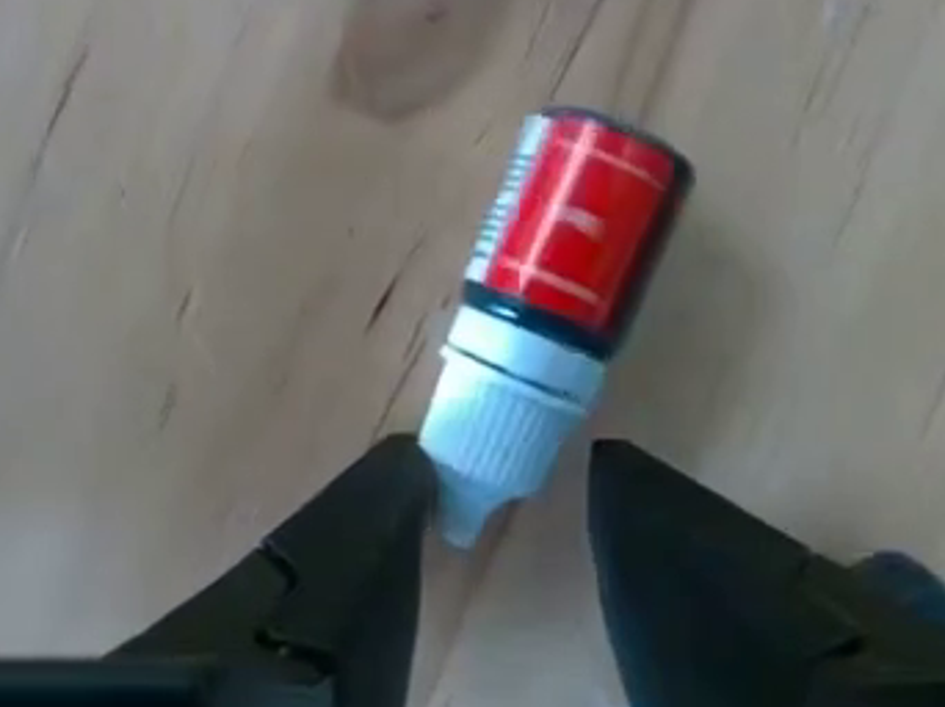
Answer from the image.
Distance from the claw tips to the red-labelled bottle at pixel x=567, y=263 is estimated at 4 cm.
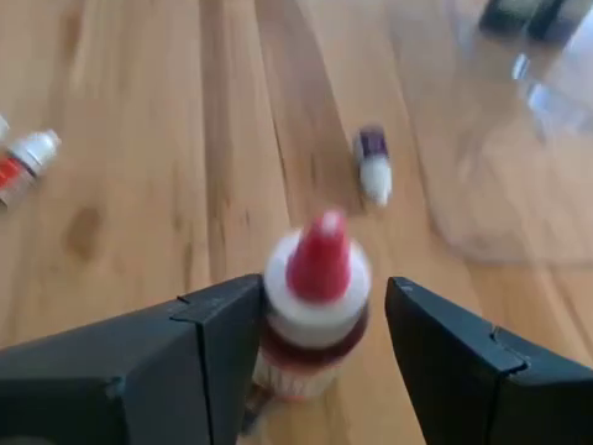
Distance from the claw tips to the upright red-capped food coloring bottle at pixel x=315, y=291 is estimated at 2 cm.
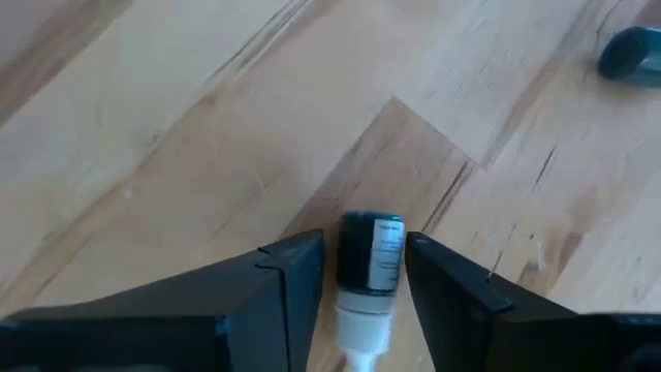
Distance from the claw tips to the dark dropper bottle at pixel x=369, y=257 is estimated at 2 cm.
